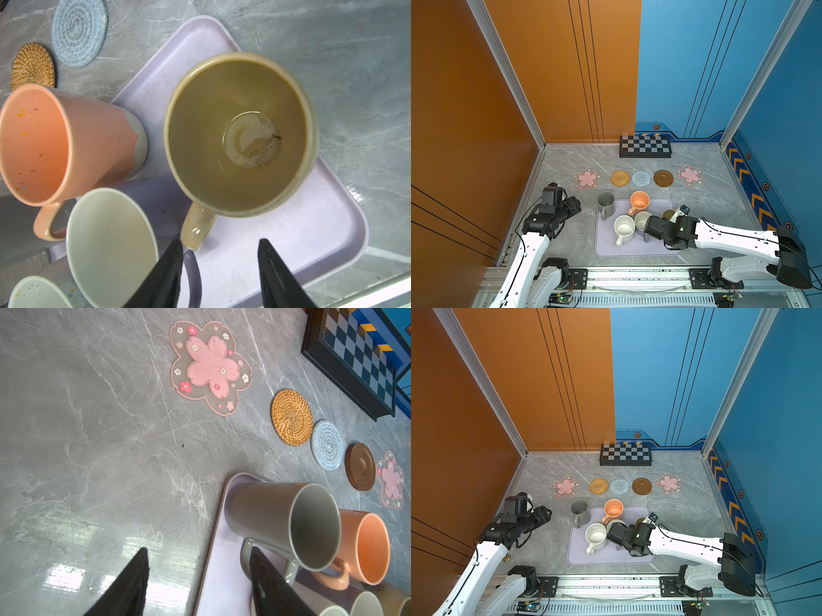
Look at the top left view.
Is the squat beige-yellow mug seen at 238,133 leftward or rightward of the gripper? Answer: right
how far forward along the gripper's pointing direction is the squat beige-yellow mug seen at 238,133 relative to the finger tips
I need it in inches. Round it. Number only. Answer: 4
